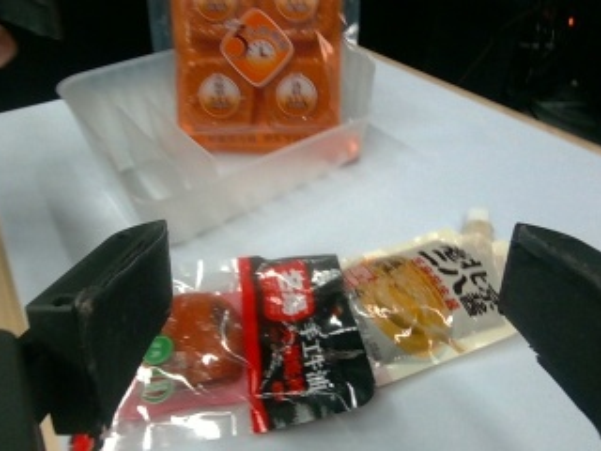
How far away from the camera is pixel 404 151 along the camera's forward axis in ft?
1.34

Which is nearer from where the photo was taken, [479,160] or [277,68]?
[277,68]

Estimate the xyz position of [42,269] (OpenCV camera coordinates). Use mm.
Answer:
(-188, 32, 293)

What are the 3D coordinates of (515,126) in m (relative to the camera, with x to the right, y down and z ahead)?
(0.234, -0.108, 0.446)

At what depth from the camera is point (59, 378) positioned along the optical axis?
2.51 inches

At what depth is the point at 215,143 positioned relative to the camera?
38.4 cm

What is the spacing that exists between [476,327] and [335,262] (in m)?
0.09

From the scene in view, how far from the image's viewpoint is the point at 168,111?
0.38 m

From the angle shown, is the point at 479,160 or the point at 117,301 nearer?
the point at 117,301

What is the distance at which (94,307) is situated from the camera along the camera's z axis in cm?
6.3

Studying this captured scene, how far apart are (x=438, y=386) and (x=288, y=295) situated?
0.10 metres

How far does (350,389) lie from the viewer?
20.3 cm

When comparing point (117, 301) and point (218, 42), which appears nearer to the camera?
point (117, 301)

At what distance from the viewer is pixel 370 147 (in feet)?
1.36

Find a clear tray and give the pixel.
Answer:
[141, 149]

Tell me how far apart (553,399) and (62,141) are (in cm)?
47.2

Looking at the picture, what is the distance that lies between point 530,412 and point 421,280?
91 mm

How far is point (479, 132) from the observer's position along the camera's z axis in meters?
0.43
